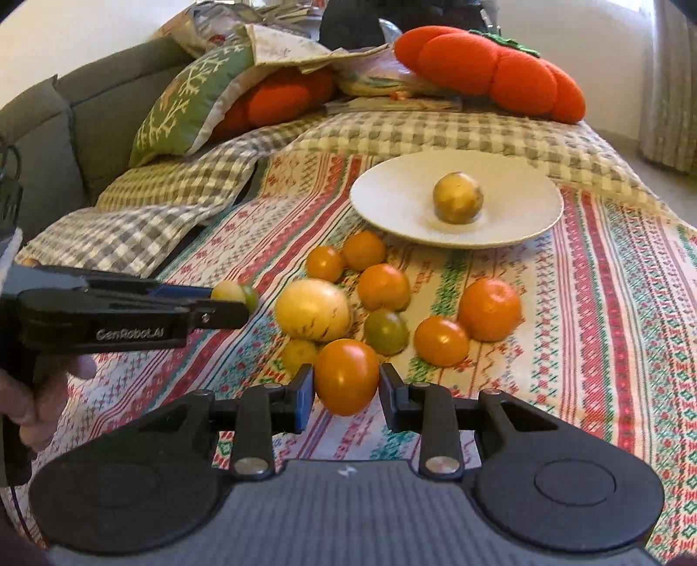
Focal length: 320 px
* **farther one between the spot at column 169, row 152 and the spot at column 282, row 250:** The spot at column 169, row 152
* **the spot at column 334, row 216 camera depth:** 375 mm
* **the spot at column 460, row 283 distance to camera:** 253 mm
* **the spot at column 492, row 109 range from camera:** 445 mm
* **farther item, the spot at column 210, row 347 vs the spot at column 101, row 341:** The spot at column 210, row 347
* **distance the spot at column 334, row 216 to the spot at column 492, row 109:** 353 mm
